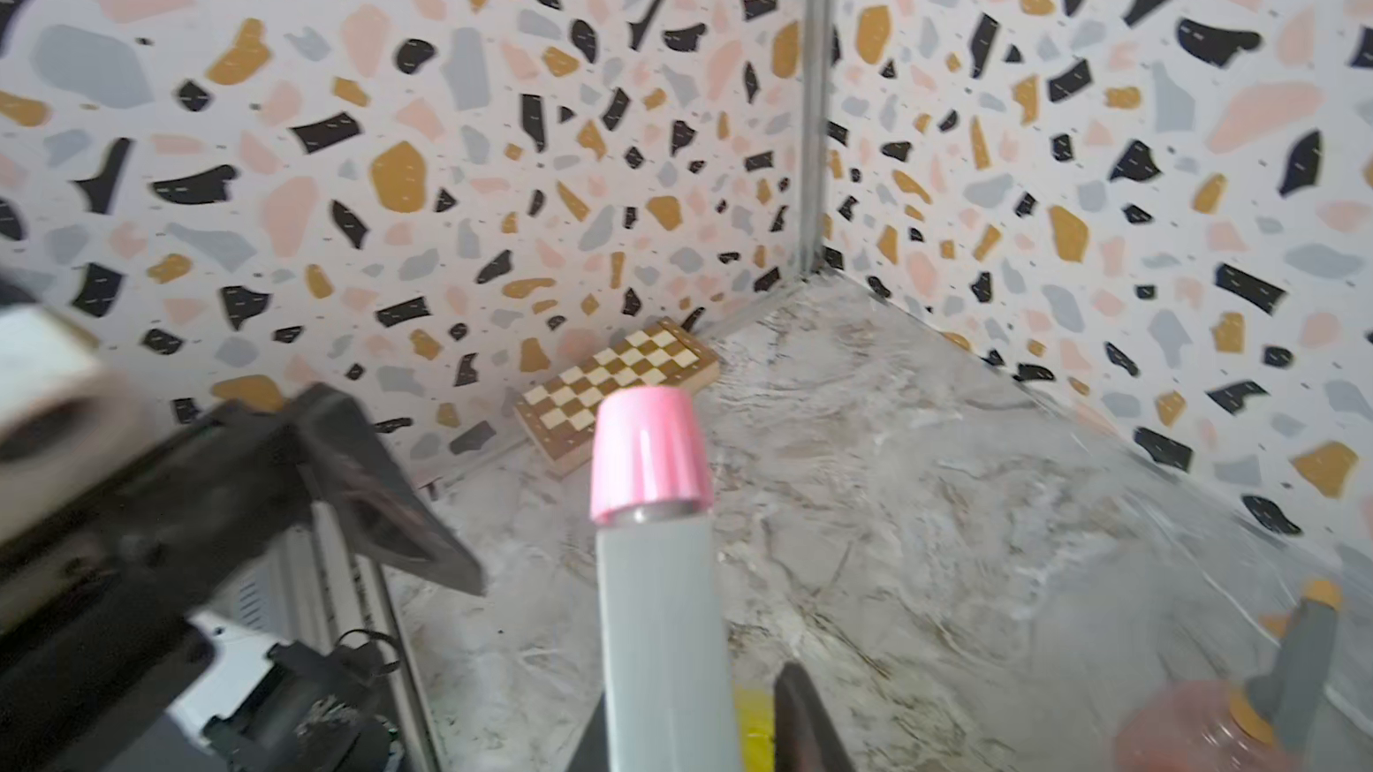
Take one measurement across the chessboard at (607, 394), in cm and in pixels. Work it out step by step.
Actual span ≈ 24.2 cm
Edges: (534, 441), (696, 339)
Apparent span = √((696 − 534)² + (441 − 339)²) = 191 px
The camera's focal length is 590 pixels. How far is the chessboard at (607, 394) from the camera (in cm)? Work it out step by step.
Depth = focal length × actual span / apparent span = 590 × 24.2 / 191 = 74.8 cm
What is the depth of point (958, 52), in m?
0.656
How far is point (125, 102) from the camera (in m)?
0.461
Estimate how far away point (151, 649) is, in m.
0.182
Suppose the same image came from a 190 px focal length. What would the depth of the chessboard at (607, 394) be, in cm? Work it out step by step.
Depth = focal length × actual span / apparent span = 190 × 24.2 / 191 = 24.1 cm
